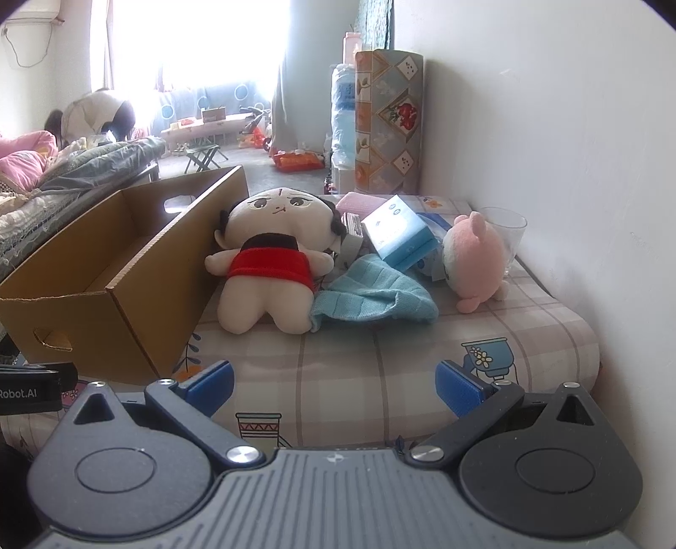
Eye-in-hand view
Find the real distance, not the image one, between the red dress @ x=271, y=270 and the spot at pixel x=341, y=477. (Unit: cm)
26.5
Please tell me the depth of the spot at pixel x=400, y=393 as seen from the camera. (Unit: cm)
24.0
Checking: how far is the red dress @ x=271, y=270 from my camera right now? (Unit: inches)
11.9
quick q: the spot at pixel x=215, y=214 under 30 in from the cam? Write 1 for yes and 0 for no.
1
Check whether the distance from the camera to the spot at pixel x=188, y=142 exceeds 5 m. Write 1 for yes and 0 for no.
0
